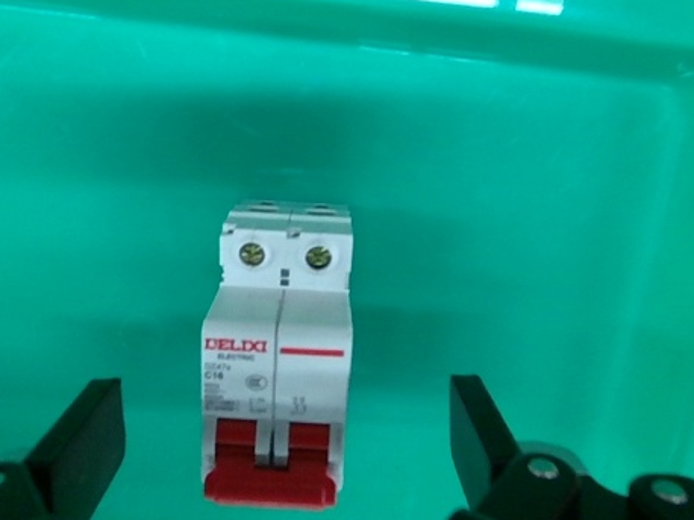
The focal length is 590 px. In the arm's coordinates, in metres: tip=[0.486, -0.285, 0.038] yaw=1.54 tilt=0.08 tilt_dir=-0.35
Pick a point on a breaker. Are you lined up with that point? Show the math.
Breaker: at (279, 358)
Spot straight below the gripper: (286, 390)
Error right in the image ≈ -0.001 m
Error up in the image ≈ 0.018 m
Image right, in the arm's axes = (cos(yaw), sin(yaw)) = (cos(1.54), sin(1.54)) = (0.031, 1.000)
Image up, in the arm's axes = (-sin(yaw), cos(yaw)) = (-1.000, 0.031)
Move = error right × image right + error up × image up = -0.001 × (0.031, 1.000) + 0.018 × (-1.000, 0.031) = (-0.018, 0.000) m
Goal = tip + move = (0.486, -0.285) + (-0.018, 0.000) = (0.468, -0.285) m
Length of the move = √((-0.018)² + 0.000²) = 0.018 m
Lined up (within 0.02 m)? 0.018 < 0.02, so yes
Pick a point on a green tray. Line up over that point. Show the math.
Green tray: at (20, 191)
Spot straight below the gripper: (286, 390)
Error right in the image ≈ -0.094 m
Error up in the image ≈ 0.048 m
Image right, in the arm's axes = (cos(yaw), sin(yaw)) = (cos(1.54), sin(1.54)) = (0.031, 1.000)
Image up, in the arm's axes = (-sin(yaw), cos(yaw)) = (-1.000, 0.031)
Move = error right × image right + error up × image up = -0.094 × (0.031, 1.000) + 0.048 × (-1.000, 0.031) = (-0.051, -0.093) m
Goal = tip + move = (0.486, -0.285) + (-0.051, -0.093) = (0.435, -0.378) m
Length of the move = √((-0.051)² + (-0.093)²) = 0.106 m
Lined up already (within 0.02 m)? 0.106 ≥ 0.02, so no
